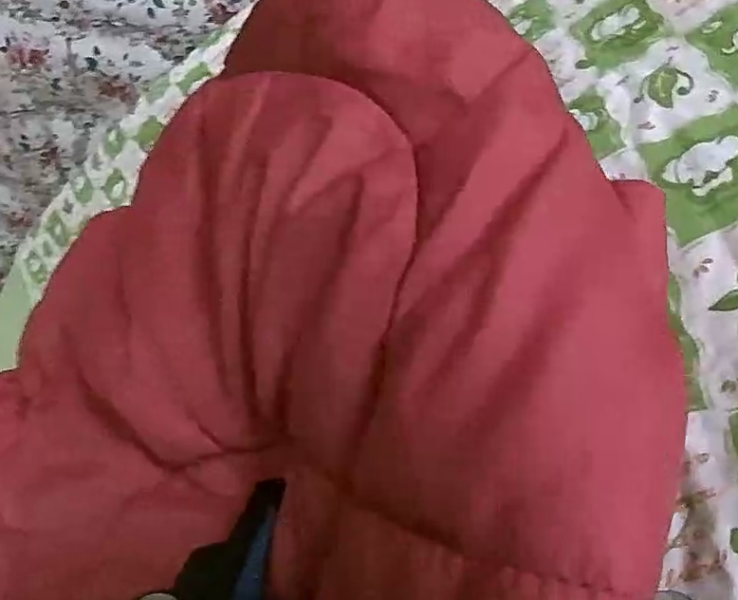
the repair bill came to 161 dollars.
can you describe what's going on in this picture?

a bunched-up piece of puffy red fabric, which looks like a garment, fills most of the view. it's lying on a green and white patterned cloth, with a different speckled floral print in the top left corner. something dark with a bit of blue pokes in at the bottom.

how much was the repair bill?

the repair bill was 161 dollars.

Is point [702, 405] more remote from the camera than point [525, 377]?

Yes.

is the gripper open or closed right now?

can't tell, it's mostly out of view

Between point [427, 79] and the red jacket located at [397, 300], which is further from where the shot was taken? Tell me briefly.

Point [427, 79] is further away.

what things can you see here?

puffy red fabric, green and white patterned cloth, speckled floral fabric, dark and blue object

